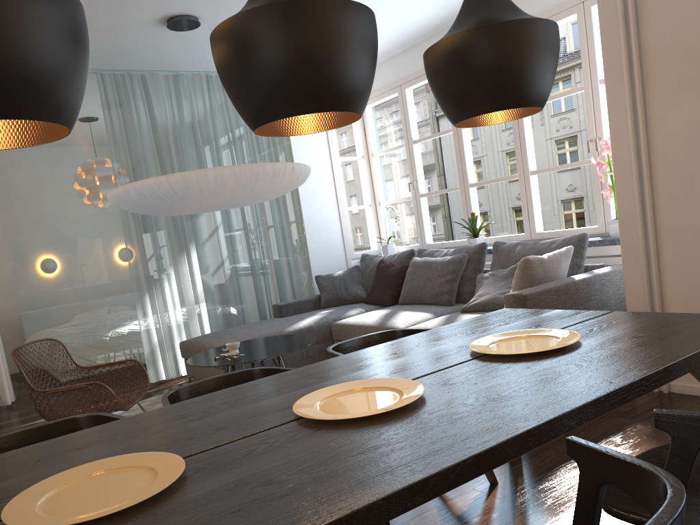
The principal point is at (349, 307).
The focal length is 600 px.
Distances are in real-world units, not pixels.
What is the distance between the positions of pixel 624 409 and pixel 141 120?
4.46 metres

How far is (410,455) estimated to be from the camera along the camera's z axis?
47.2 inches

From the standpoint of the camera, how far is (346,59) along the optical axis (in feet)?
4.47

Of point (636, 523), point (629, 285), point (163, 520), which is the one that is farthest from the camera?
point (629, 285)

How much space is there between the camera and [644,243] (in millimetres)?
3246

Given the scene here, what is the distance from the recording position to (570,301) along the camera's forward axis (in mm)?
3512

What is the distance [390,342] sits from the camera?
7.78ft

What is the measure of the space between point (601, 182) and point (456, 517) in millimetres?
3106

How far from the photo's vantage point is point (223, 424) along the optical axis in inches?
63.3

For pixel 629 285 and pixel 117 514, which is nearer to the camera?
pixel 117 514

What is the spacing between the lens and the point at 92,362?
16.8 ft

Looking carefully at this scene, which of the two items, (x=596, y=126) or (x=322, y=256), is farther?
(x=322, y=256)

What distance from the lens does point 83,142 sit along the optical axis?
16.5 feet

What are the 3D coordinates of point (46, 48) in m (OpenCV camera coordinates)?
(-0.52, -0.45, 1.05)

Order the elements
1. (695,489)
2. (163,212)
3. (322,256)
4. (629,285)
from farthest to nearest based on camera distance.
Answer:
1. (322,256)
2. (163,212)
3. (629,285)
4. (695,489)

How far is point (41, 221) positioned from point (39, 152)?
553 mm

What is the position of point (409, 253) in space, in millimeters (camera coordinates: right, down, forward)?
(543, -491, 5490)

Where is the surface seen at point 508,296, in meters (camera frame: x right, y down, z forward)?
(0.89, -0.07, 3.39)

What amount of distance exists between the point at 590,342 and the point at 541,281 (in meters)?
1.76

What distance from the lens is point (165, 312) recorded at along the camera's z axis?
17.9ft

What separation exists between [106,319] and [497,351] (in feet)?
13.5

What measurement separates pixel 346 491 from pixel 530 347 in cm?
105

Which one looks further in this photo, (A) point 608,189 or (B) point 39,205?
(B) point 39,205
